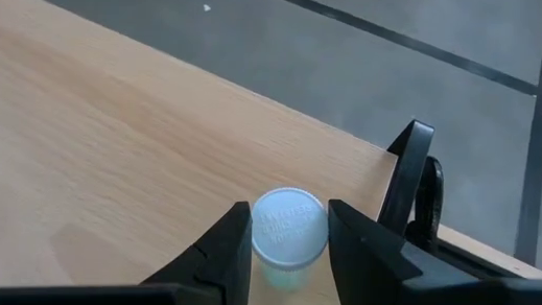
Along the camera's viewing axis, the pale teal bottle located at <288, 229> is 10 centimeters out.
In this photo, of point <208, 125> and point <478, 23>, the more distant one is point <478, 23>.
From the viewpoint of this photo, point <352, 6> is 174 centimeters away.
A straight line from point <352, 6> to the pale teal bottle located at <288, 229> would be 185 centimeters long.
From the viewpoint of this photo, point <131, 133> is 19 centimeters away.
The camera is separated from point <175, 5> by 163 centimeters.
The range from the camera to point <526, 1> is 190 centimeters.
